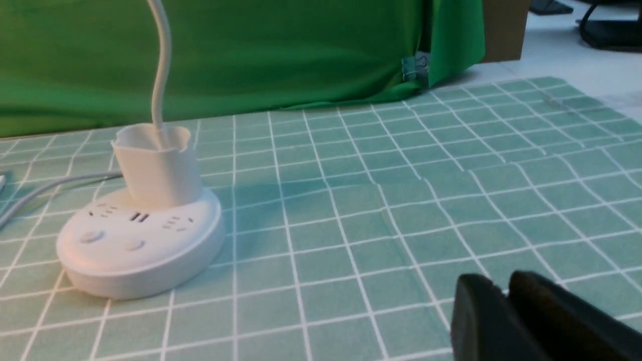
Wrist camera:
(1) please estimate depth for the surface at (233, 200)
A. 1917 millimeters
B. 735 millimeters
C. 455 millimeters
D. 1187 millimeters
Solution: C.
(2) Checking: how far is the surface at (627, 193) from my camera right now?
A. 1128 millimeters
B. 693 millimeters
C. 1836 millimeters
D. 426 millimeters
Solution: D.
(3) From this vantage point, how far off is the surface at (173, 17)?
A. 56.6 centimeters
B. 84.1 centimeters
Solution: A.
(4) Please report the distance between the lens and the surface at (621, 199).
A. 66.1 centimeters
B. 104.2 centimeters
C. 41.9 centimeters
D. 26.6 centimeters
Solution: C.
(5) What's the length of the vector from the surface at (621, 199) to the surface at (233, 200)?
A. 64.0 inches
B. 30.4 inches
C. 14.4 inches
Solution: C.
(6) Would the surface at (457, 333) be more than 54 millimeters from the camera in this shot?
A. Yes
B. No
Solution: A.
